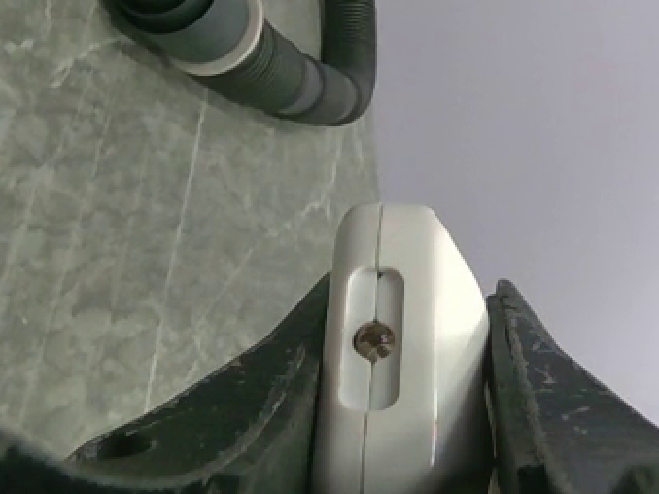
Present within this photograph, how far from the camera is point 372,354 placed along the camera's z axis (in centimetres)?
10.1

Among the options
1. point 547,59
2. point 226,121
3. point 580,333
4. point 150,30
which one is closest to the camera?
point 150,30

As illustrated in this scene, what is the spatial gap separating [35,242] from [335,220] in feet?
1.313

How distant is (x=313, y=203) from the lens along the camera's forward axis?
2.172ft

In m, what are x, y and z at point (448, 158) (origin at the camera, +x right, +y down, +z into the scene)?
(0.129, -0.096, 0.899)

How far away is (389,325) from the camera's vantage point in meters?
0.103

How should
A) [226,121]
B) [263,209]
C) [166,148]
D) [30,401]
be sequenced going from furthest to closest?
1. [263,209]
2. [226,121]
3. [166,148]
4. [30,401]

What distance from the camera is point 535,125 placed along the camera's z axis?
0.876 m

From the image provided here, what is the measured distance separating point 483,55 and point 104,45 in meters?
0.591

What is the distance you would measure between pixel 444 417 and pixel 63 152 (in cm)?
29.3

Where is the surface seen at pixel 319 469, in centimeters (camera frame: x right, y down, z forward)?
(-0.1, 2.5, 9.9)

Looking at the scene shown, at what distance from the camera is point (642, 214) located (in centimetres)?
82.7

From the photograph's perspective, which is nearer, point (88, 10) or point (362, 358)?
point (362, 358)

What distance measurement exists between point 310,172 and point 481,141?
0.294 meters

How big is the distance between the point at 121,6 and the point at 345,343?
329 millimetres

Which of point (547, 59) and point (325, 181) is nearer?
point (325, 181)

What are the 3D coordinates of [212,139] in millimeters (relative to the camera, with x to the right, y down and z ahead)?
(-66, -63, 496)

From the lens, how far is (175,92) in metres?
0.460

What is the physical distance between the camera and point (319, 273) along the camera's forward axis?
65.4 centimetres

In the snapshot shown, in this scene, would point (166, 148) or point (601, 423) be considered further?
point (166, 148)

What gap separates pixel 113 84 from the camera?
40.2 cm

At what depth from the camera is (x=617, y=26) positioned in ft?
2.846

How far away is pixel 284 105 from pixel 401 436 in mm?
452
